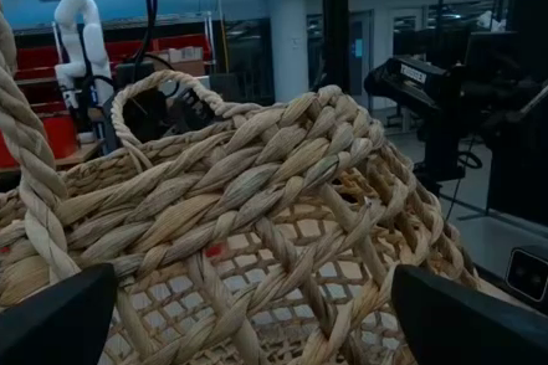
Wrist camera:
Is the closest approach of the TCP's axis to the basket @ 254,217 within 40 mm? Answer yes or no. yes
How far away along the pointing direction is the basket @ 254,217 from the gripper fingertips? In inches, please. I'd say 0.4 in.
